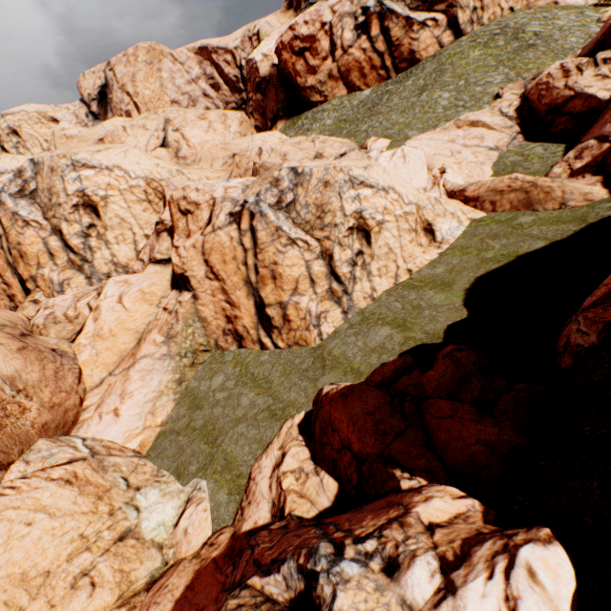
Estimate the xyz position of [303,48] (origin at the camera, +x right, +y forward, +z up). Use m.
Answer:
(-0.36, 46.62, 39.27)

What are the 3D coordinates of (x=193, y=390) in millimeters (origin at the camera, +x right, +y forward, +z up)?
(-6110, 16641, -4654)

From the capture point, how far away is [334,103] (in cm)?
4622

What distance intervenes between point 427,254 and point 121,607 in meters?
18.2

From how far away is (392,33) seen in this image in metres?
41.3

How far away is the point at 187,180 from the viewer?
31297 mm

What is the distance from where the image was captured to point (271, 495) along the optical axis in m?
9.78

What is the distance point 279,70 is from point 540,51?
1493 inches

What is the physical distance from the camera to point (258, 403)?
13820 mm

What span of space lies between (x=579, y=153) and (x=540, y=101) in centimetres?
805

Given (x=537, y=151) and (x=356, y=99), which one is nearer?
(x=537, y=151)

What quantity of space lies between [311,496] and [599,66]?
31.2 m

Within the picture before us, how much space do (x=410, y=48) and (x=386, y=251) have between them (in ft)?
140

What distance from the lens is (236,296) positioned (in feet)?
55.8

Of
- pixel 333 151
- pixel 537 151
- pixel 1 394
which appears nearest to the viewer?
pixel 1 394

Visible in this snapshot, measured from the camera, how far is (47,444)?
12.8 meters

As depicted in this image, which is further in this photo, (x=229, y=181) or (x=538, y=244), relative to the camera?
(x=229, y=181)

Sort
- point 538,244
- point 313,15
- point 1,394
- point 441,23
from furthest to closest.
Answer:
point 313,15 → point 441,23 → point 538,244 → point 1,394

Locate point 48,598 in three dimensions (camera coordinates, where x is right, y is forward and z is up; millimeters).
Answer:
(-6790, 8062, -7722)

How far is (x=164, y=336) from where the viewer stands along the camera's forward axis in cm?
1727

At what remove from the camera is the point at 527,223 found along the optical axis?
15703 millimetres

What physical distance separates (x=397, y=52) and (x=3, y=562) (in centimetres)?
5819

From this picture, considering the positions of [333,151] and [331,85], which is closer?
[333,151]
